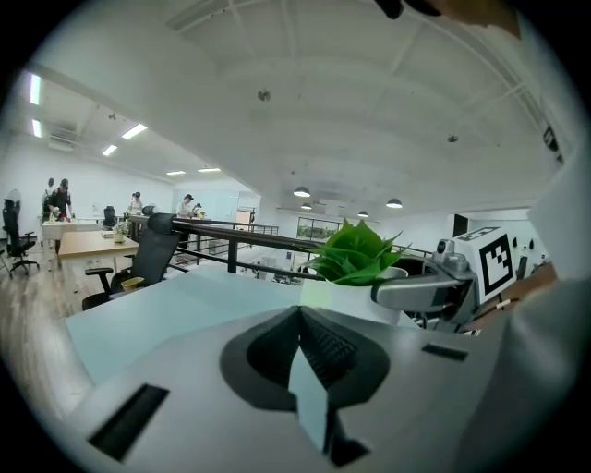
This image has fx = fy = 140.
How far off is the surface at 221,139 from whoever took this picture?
Around 224 centimetres
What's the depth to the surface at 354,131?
Around 272 centimetres
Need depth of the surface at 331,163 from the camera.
Around 438 centimetres
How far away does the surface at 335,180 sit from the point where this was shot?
Around 559 centimetres
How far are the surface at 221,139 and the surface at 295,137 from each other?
Around 202 centimetres
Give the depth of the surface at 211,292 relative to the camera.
Around 56 centimetres
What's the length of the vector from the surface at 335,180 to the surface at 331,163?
Around 131 centimetres
